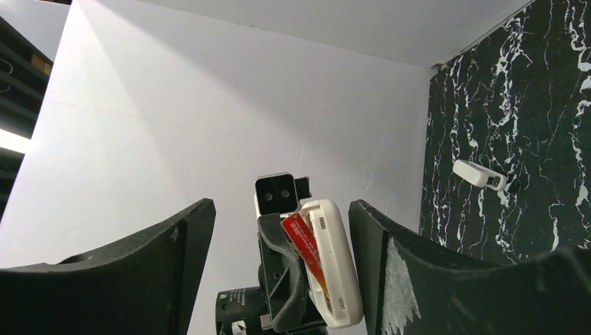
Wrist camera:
Query: Find the depth of the spot at pixel (166, 252).
Result: 9 cm.
Query: Say how far the spot at pixel (166, 252) is from the spot at pixel (433, 107).
Result: 83 cm.
Query: What is the distance between the camera and the spot at pixel (487, 212)?
Result: 55 cm.
